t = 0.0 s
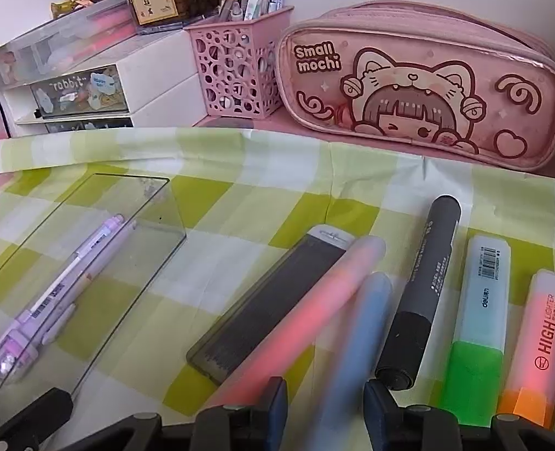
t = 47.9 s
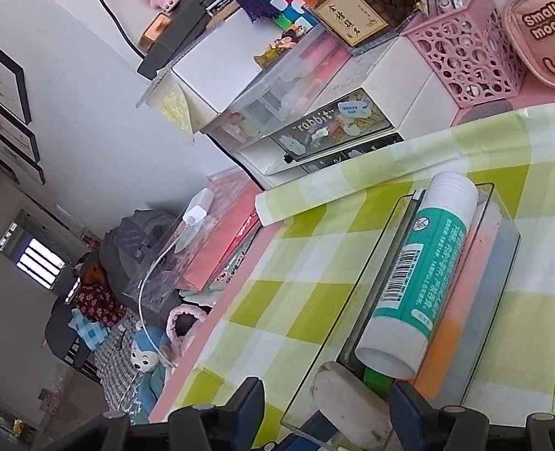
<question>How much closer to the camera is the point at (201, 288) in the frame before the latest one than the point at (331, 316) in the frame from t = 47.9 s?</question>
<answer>0.084 meters.</answer>
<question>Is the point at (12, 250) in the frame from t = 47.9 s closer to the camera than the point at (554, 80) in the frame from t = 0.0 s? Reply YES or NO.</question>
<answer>NO.</answer>
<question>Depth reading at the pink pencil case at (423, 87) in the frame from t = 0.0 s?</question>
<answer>About 0.268 meters.</answer>
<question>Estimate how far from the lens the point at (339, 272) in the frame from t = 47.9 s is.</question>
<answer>About 0.339 meters.</answer>
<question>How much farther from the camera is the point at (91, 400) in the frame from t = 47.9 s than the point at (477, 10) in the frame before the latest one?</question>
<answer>3.074 meters.</answer>
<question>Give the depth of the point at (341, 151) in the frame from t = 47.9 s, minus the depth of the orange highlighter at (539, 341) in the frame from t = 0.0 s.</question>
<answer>0.243 meters.</answer>
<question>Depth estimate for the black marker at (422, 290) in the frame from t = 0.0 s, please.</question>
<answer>About 0.178 meters.</answer>
